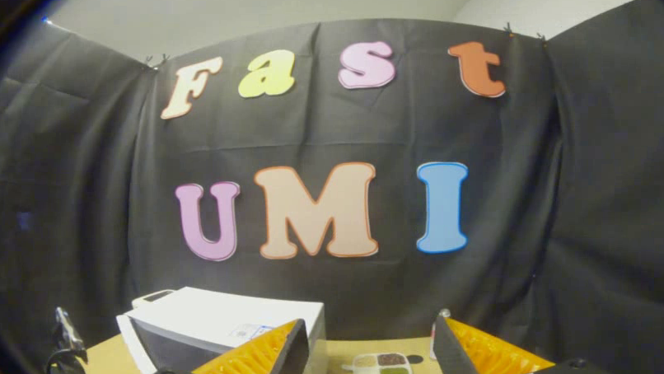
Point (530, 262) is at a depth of 0.643 meters.
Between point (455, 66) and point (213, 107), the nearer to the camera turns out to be point (455, 66).
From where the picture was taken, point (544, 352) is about 0.476 meters away.
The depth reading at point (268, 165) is 0.855 meters.
